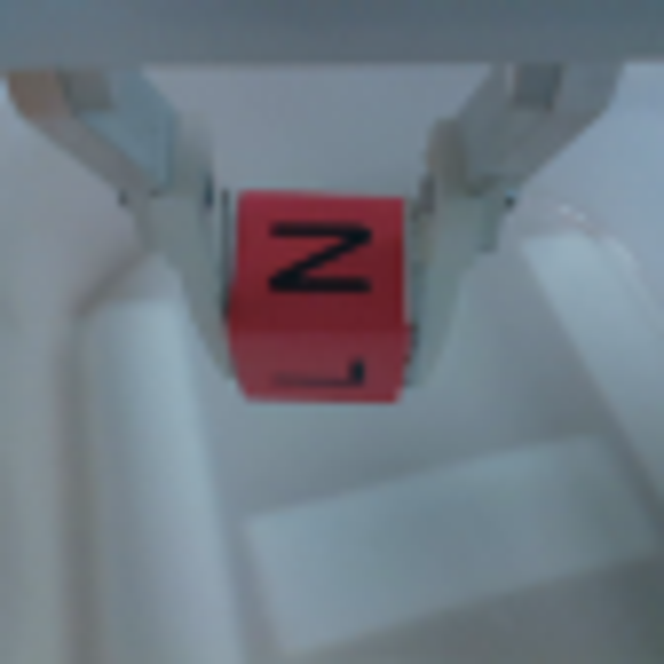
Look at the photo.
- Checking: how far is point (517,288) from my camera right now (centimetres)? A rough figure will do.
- Somewhere near 38cm.
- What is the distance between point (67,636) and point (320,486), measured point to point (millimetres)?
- Roughly 97mm.
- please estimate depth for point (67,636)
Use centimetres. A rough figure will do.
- About 27cm.
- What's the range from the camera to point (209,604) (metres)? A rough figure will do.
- Its depth is about 0.28m.
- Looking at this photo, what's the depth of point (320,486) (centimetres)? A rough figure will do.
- Roughly 31cm from the viewpoint.
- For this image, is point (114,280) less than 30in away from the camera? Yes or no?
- Yes
